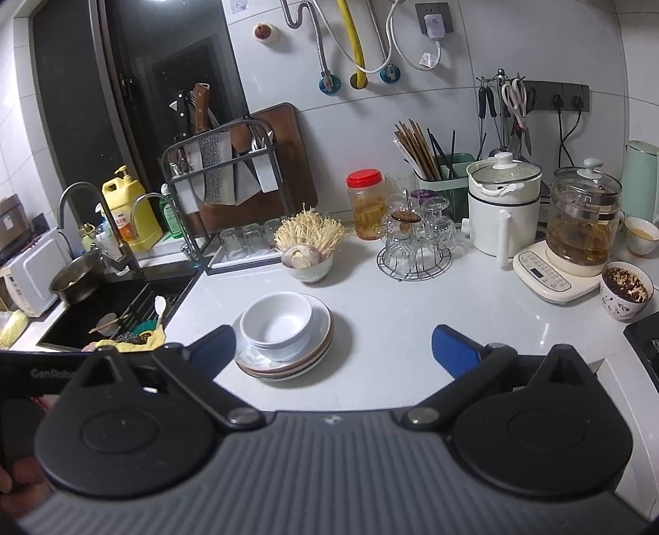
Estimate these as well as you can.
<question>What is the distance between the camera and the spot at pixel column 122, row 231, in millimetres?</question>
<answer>Roughly 945 millimetres.</answer>
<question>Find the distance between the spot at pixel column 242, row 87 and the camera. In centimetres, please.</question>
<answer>I'd estimate 71.9 centimetres.</answer>
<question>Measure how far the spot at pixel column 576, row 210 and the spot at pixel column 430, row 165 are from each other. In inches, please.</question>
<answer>My estimate is 15.1 inches.</answer>
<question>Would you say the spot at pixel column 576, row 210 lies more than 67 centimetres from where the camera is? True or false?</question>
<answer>false</answer>
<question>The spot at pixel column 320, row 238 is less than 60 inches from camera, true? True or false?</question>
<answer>true</answer>
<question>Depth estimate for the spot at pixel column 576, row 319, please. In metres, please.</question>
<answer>Depth: 0.403 metres.</answer>
